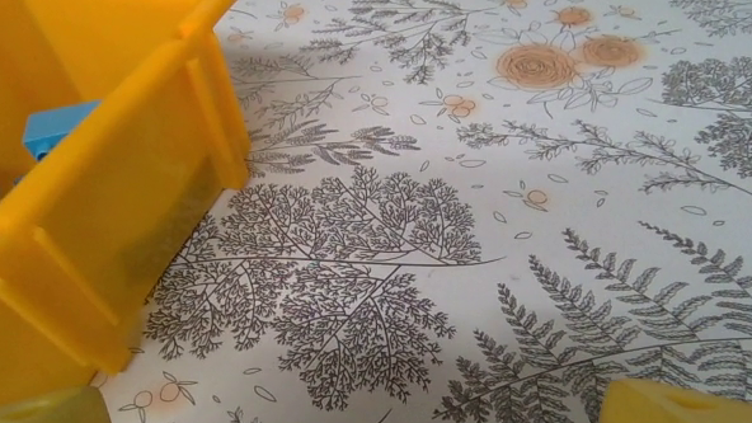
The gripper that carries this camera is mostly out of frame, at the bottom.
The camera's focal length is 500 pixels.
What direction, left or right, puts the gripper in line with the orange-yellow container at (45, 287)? left
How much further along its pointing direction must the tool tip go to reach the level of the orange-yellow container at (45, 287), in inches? around 1.6 inches
